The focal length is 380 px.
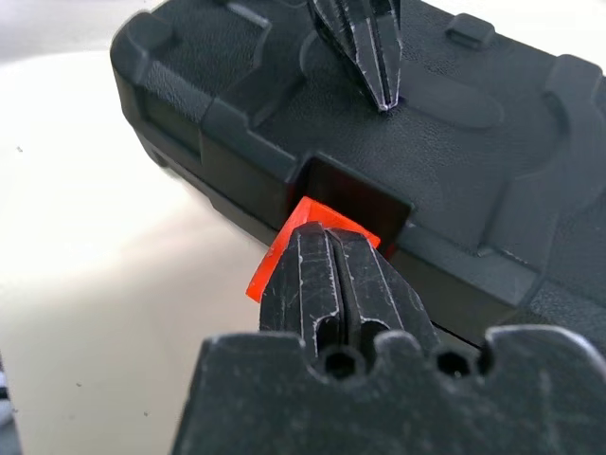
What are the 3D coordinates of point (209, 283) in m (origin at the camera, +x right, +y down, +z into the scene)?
(-0.035, 0.023, 0.148)

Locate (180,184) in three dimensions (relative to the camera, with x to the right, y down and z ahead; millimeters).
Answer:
(-54, -19, 171)

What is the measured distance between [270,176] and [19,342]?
11.0cm

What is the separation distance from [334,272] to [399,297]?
0.042 ft

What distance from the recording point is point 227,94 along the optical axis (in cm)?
12.4

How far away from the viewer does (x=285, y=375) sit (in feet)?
0.16

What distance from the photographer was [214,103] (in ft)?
0.40

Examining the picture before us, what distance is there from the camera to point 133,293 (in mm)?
145

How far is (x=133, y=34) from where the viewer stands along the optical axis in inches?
5.33

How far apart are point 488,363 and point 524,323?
0.06 meters

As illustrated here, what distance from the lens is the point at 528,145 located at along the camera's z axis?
127 mm

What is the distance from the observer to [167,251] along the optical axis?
0.15 meters

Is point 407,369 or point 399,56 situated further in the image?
point 399,56

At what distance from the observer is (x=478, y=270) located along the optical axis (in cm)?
10.1

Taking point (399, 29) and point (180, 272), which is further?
point (180, 272)

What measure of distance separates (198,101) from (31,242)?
0.10 meters

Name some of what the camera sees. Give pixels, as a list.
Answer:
- orange latch (269, 271)

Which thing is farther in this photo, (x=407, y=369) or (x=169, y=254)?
(x=169, y=254)
